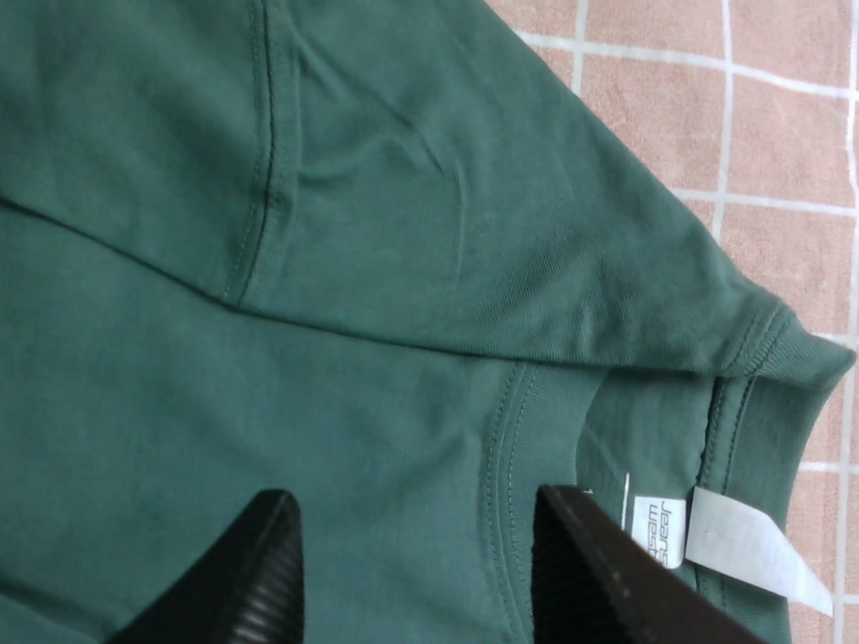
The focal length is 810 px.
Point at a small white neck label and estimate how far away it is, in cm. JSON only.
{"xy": [736, 539], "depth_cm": 23.6}
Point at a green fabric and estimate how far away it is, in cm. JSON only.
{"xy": [243, 247], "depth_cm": 21.8}
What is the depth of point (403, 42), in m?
0.231
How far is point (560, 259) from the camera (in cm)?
23.6
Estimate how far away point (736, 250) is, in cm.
25.6
